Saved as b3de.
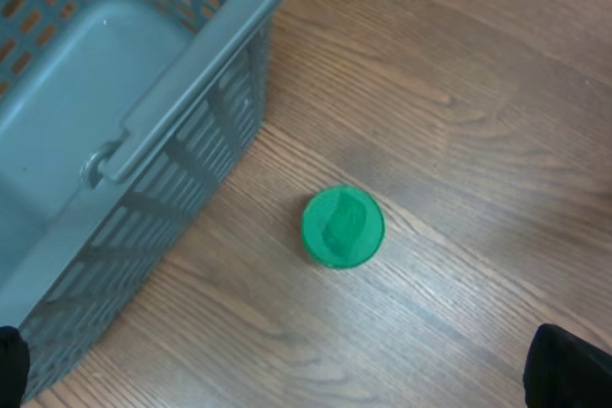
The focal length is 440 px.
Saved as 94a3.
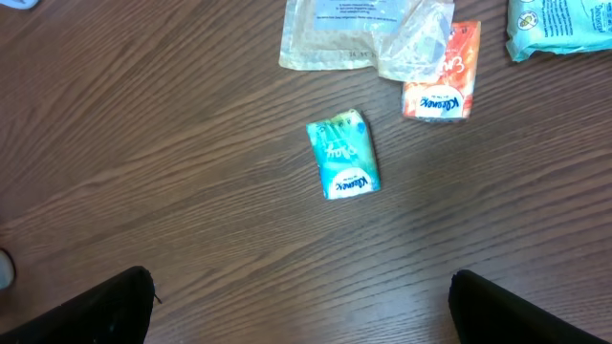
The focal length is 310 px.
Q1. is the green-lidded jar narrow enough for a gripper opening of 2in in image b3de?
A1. no

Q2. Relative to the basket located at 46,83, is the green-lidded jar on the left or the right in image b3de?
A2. right

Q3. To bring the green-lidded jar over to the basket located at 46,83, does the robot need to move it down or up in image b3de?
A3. up

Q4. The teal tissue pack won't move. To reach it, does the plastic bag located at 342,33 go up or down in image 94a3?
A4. down

